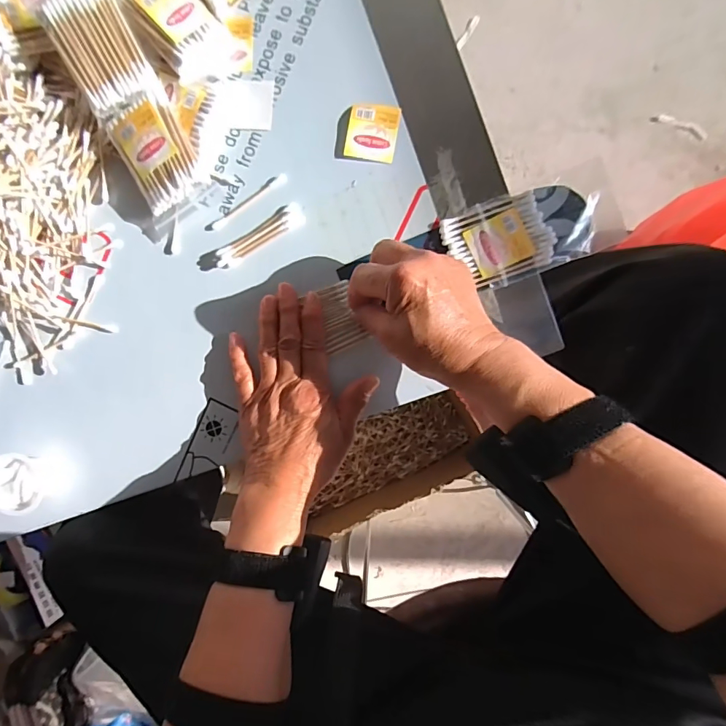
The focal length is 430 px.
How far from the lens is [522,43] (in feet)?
2.751

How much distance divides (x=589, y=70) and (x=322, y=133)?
0.704 metres

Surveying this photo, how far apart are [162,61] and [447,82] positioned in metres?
0.227

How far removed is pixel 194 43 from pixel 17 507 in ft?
1.352

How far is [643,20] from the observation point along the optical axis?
2.727 feet

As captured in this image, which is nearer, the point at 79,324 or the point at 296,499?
the point at 296,499

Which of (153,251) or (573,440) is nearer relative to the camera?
(573,440)

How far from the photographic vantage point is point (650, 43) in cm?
82.8

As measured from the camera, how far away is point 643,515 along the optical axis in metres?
0.232

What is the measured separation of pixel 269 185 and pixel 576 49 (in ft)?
2.476

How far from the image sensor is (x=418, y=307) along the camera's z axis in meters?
0.286

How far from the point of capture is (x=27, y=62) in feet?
1.138

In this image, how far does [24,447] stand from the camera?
37.0 cm

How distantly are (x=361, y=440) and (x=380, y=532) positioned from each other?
18.7cm

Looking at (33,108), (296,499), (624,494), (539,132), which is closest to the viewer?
(624,494)

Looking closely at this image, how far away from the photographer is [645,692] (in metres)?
0.253

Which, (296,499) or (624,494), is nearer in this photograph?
(624,494)

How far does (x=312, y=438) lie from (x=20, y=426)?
0.287 meters

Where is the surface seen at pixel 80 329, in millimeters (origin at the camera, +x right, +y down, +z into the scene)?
(-252, -29, 363)

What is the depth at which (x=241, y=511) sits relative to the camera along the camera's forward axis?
0.303 meters

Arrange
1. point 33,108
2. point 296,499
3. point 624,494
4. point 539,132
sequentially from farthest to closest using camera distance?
point 539,132 > point 33,108 > point 296,499 > point 624,494

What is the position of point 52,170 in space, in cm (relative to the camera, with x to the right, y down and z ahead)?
(-26.4, -16.2, 35.3)

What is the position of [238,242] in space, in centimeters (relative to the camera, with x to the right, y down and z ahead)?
(-10.6, -10.0, 36.1)
